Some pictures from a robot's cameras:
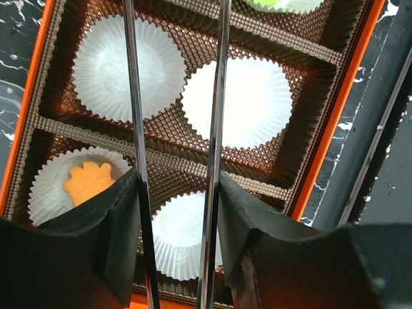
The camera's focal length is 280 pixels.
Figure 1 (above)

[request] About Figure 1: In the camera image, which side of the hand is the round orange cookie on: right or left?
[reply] Left
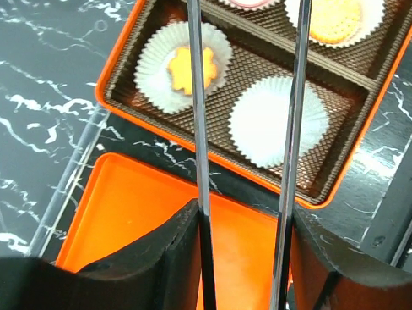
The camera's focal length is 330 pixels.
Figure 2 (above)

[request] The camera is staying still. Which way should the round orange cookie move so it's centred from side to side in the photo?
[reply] Left
